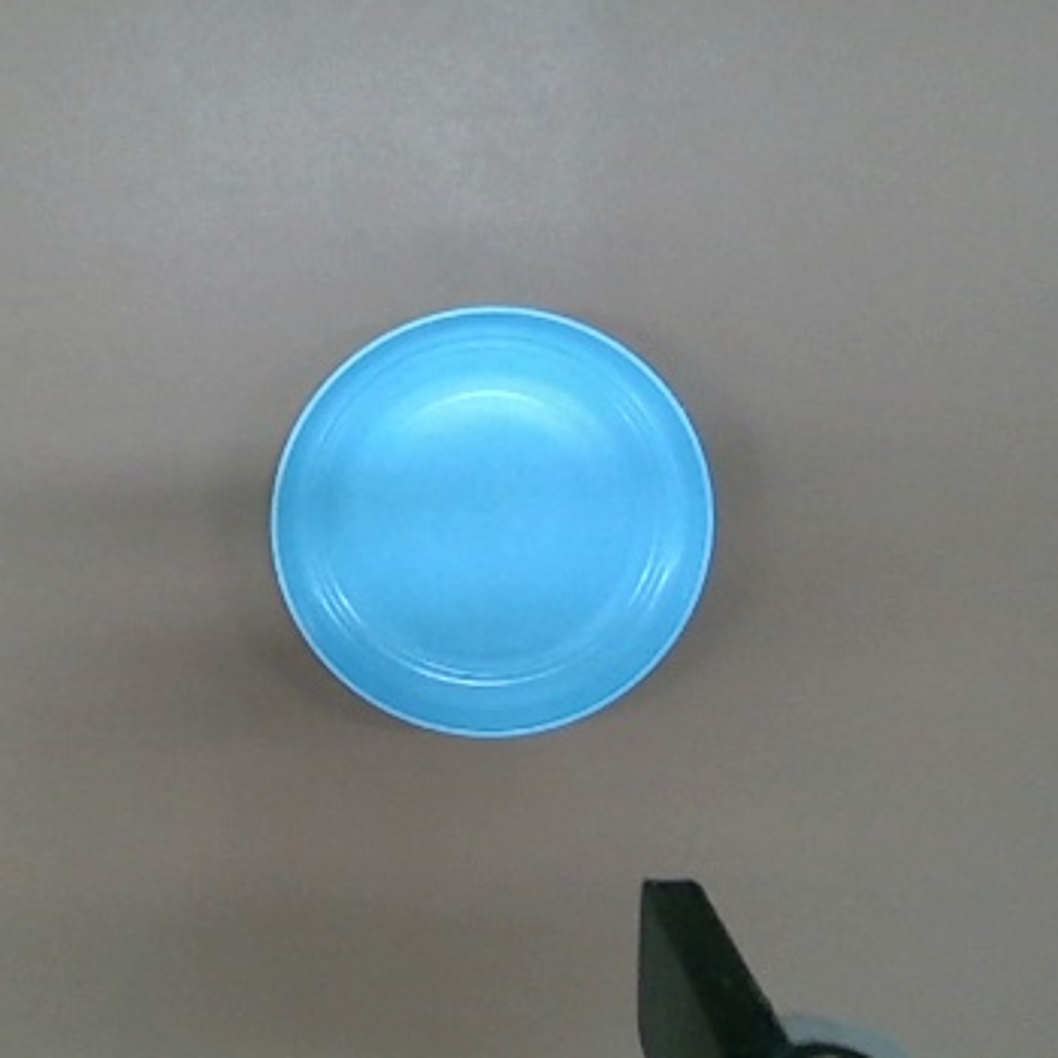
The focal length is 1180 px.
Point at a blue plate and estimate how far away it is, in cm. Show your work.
Location: (494, 488)
Opposite edges: (273, 522), (711, 522)
Span in pixels = 711 - 273 = 438 px
True span: about 19.6 cm
Distance = focal length * true span / span in pixels = 1180 * 19.6 / 438 = 52.8 cm
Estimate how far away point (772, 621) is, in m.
0.55
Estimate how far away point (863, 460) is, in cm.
54.1
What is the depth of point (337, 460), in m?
0.54
